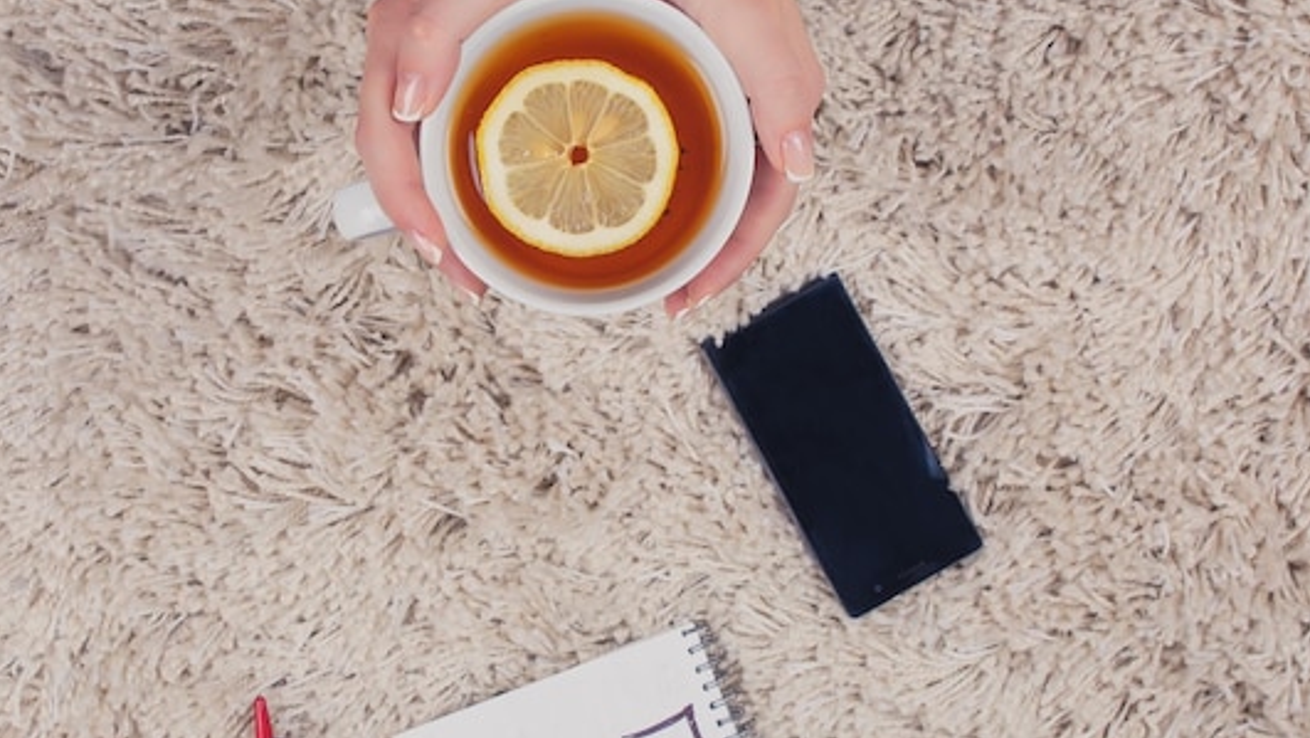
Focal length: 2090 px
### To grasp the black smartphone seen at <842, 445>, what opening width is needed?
66 millimeters

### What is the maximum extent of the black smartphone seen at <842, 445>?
133 millimeters

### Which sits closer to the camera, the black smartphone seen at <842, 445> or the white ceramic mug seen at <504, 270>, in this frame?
the white ceramic mug

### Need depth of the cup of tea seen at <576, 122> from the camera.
743 millimeters

